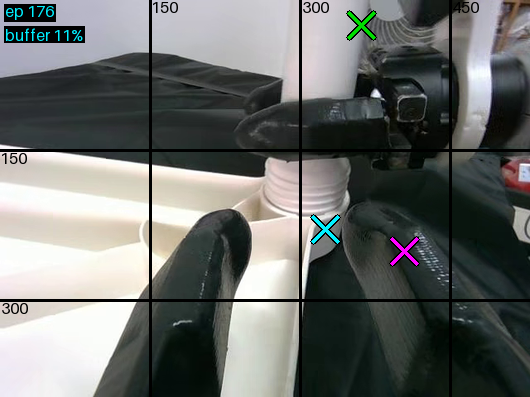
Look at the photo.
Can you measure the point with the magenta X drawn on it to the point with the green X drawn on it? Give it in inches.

approx. 4.8 inches

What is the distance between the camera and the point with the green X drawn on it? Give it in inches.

approx. 5.9 inches

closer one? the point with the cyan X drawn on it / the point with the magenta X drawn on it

the point with the magenta X drawn on it

